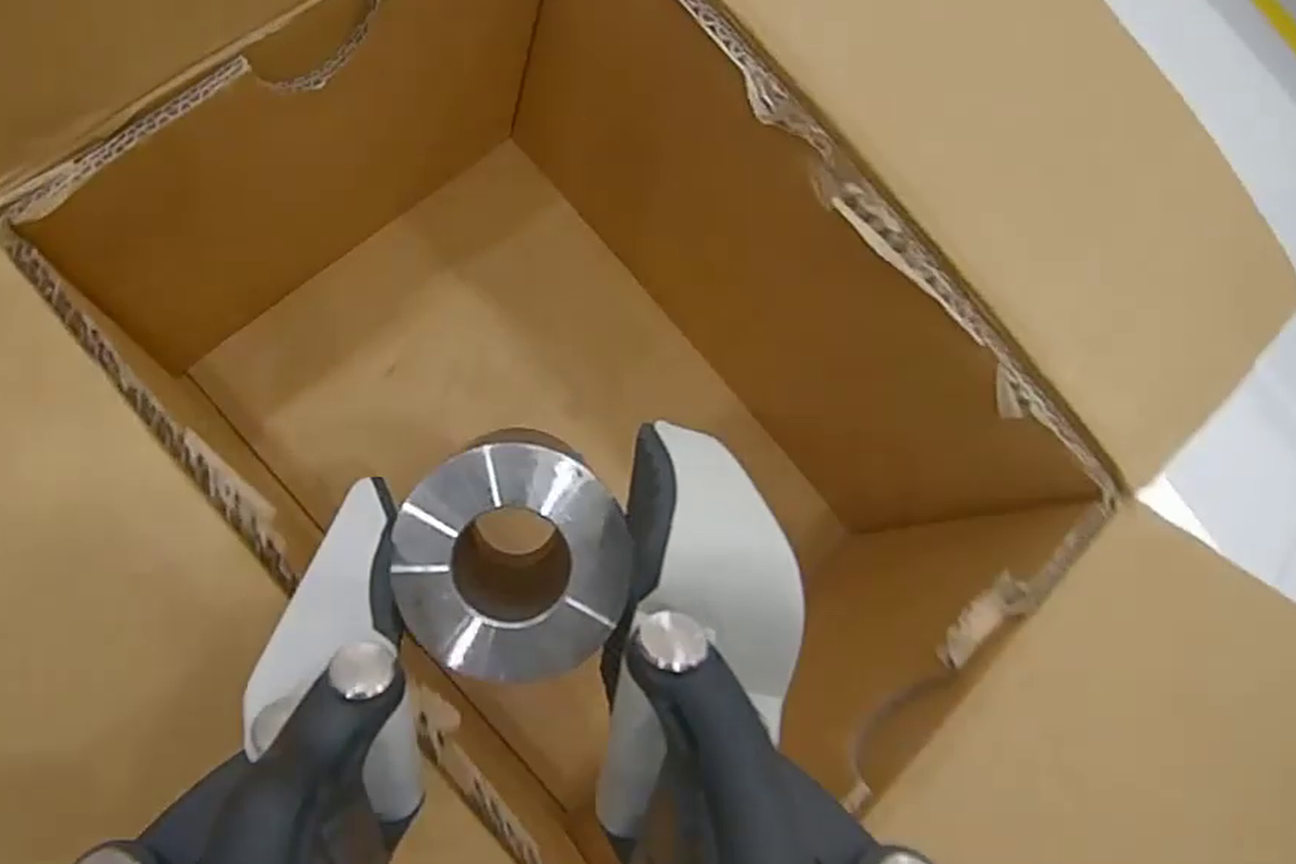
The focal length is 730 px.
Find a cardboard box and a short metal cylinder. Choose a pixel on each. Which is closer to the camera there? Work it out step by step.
Cardboard box: pixel (723, 156), depth ≈ 29.3 cm
Short metal cylinder: pixel (516, 654), depth ≈ 11.1 cm
Depths: 11.1 < 29.3
Closer: short metal cylinder
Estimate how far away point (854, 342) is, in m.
0.30
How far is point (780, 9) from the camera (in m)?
0.26
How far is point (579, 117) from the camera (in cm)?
34.6
